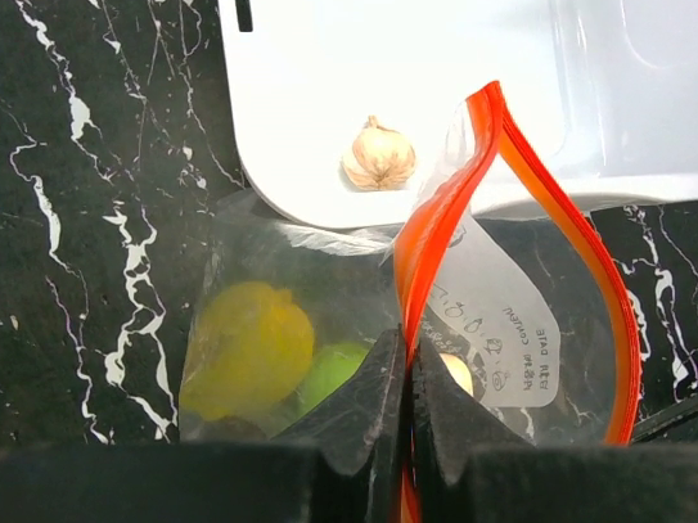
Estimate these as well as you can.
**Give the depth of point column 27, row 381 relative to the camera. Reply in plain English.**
Estimated at 14.1 in.

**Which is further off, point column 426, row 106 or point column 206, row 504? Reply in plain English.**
Probably point column 426, row 106.

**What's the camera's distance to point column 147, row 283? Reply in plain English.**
Close to 14.7 in.

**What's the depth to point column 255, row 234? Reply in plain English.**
Point column 255, row 234 sits about 14.4 in away.

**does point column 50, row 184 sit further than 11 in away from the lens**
yes

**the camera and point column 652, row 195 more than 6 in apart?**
yes

